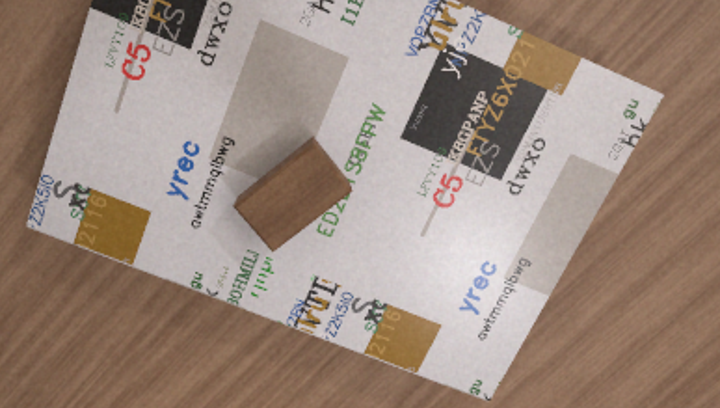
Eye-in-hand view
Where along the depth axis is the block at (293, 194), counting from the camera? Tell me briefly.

The camera is separated from the block at (293, 194) by 0.186 m.

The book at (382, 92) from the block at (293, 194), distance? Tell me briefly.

The real-world distance between the book at (382, 92) and the block at (293, 194) is approximately 0.044 m.

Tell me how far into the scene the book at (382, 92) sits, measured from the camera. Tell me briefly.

Relative to the camera, the book at (382, 92) sits at a depth of 0.197 m.

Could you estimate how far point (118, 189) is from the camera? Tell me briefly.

Relative to the camera, point (118, 189) sits at a depth of 0.197 m.

